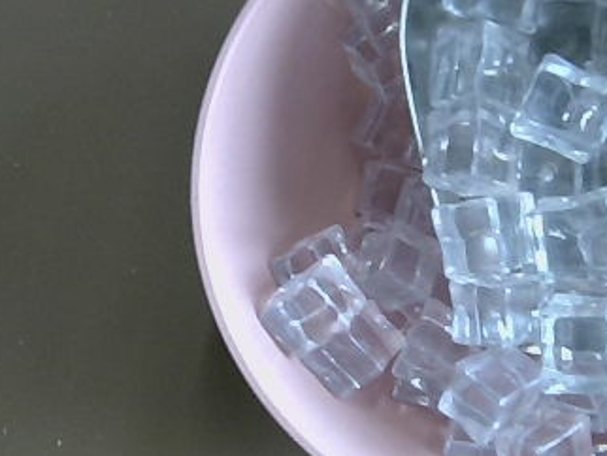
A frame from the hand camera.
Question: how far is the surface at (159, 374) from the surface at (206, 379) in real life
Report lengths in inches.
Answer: 0.7 inches

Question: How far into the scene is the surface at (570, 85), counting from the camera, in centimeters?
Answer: 24.0 centimeters

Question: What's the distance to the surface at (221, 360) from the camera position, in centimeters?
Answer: 34.3 centimeters

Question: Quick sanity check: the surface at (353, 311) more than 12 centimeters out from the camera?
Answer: yes

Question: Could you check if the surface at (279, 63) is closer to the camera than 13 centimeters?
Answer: no

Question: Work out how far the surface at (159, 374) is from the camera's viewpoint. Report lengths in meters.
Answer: 0.346 meters

